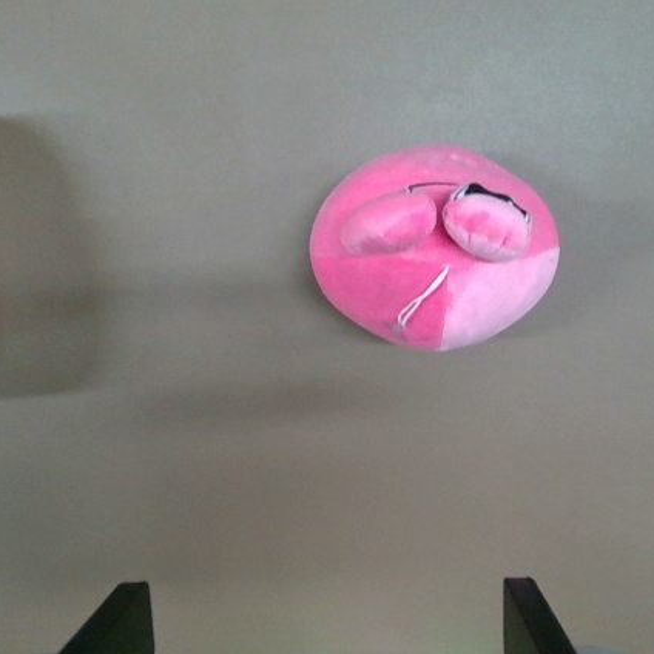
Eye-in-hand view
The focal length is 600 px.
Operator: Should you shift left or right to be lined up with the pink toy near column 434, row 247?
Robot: right
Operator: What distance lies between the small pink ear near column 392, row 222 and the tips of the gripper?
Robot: About 9.1 in.
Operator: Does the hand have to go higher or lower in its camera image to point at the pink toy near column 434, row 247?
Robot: Up, as the camera sees it.
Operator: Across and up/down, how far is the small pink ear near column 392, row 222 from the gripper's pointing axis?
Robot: It's 1.1 in to the right and 4.9 in up in the gripper's frame.
